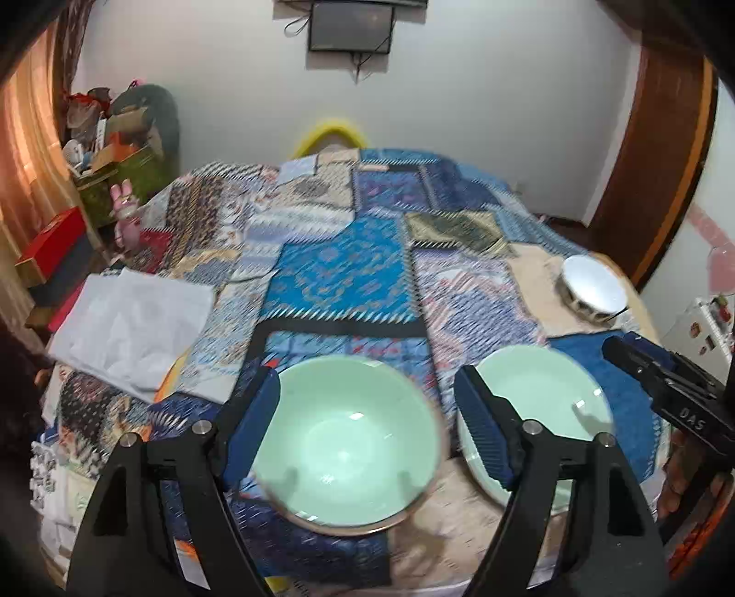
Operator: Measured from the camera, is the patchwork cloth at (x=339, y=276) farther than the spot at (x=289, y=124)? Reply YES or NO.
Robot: NO
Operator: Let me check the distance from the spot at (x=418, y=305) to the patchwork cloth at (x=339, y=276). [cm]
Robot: Roughly 12.1 cm in a straight line.
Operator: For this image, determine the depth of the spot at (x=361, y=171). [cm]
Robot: The spot at (x=361, y=171) sits about 75.6 cm away.
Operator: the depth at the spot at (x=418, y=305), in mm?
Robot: I'd say 380 mm.
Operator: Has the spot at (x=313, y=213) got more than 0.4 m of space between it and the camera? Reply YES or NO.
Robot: YES
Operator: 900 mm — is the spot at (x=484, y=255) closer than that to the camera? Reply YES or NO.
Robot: YES
